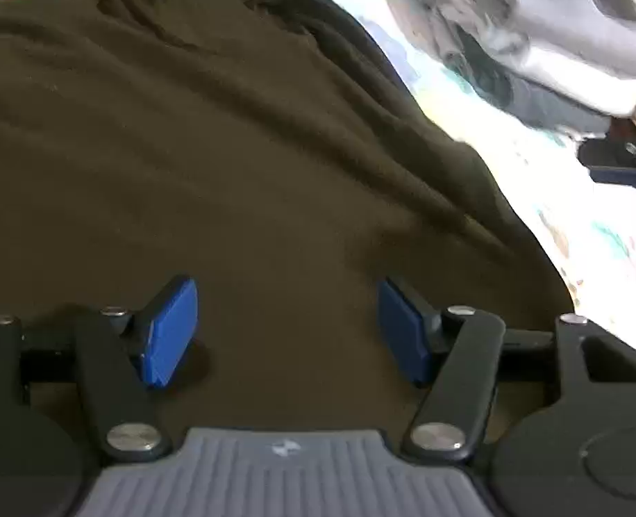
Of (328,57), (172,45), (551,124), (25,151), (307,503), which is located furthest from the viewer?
(551,124)

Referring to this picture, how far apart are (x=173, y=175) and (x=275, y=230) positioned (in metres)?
0.055

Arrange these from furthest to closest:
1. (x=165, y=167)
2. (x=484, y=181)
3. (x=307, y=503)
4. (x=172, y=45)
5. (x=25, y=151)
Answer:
(x=484, y=181), (x=172, y=45), (x=165, y=167), (x=25, y=151), (x=307, y=503)

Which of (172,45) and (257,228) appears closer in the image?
(257,228)

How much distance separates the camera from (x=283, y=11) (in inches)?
15.05

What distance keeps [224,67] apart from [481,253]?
0.192 meters

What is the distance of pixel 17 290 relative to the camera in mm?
165

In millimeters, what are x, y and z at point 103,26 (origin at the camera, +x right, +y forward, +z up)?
(-128, 268, 135)

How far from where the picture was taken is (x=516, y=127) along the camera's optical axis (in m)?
0.507

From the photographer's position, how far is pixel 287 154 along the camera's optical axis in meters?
0.280

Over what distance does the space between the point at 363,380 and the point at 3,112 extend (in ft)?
0.664

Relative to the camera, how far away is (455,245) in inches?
11.93

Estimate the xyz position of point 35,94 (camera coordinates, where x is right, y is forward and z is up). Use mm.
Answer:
(-138, 217, 76)

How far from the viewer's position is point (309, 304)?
0.229 m

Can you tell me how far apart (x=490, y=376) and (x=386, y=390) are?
0.145 m

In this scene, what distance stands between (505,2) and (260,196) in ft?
1.224

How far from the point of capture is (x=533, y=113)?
52.0 centimetres

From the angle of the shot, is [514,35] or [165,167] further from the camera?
[514,35]

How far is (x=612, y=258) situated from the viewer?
43.5 centimetres

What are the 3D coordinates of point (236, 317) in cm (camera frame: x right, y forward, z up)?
(-3.2, 20.8, -2.4)

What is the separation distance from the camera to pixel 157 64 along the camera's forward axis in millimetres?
274

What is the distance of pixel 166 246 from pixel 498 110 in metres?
0.422

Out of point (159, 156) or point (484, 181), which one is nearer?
point (159, 156)
